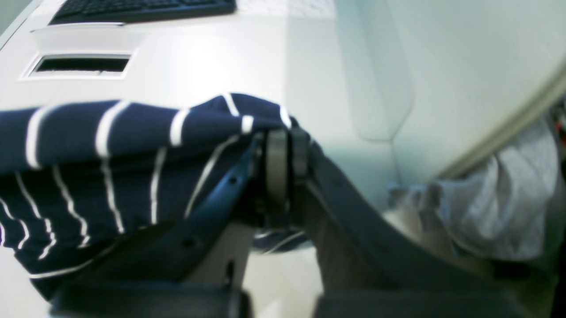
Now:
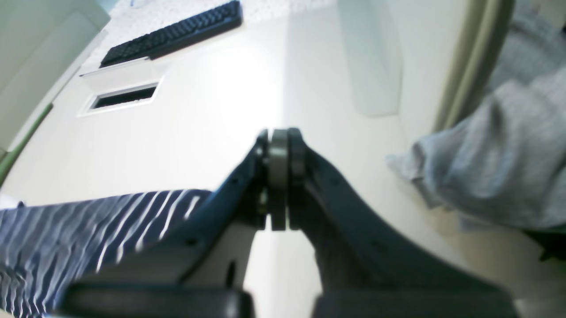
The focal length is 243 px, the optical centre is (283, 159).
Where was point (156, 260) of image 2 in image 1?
on the gripper
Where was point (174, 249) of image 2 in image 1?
on the gripper
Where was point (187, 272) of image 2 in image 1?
on the gripper
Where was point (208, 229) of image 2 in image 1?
on the gripper
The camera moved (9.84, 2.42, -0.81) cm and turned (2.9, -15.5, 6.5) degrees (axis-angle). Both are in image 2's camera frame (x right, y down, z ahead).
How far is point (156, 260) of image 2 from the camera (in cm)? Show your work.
In image 1: it moves with the camera, so can't triangulate
Estimated depth ≈ 5.3 cm
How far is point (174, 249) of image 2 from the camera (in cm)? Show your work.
In image 1: it moves with the camera, so can't triangulate
Estimated depth ≈ 5.6 cm
